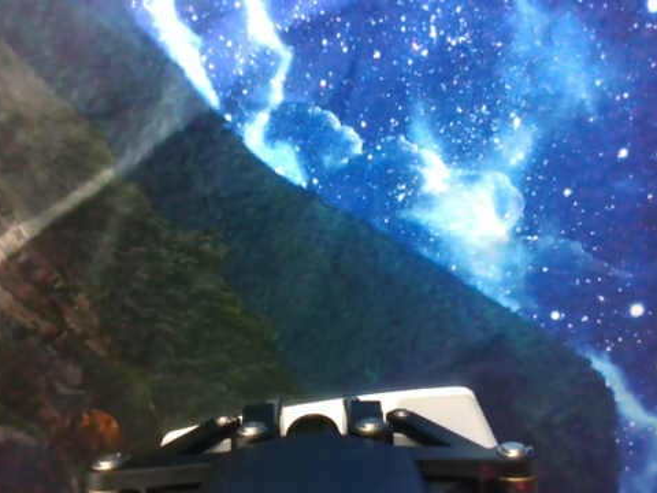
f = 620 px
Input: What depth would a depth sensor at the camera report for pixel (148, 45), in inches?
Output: 10.4 in.
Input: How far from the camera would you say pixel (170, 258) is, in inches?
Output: 11.9 in.
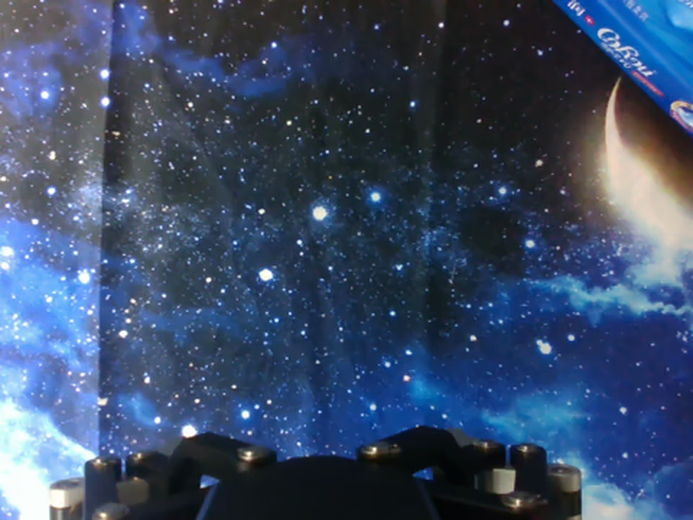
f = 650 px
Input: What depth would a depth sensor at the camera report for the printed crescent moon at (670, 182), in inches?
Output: 17.4 in.
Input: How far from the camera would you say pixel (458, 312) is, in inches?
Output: 17.1 in.
